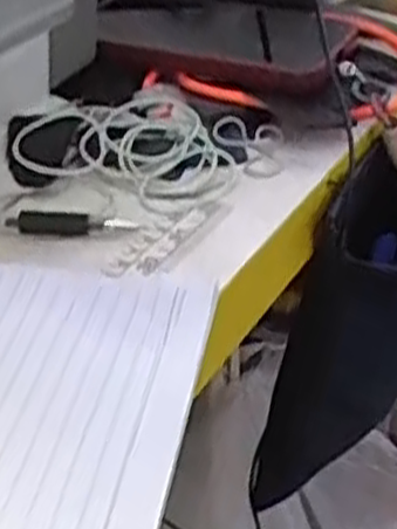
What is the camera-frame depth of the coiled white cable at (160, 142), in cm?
45.9
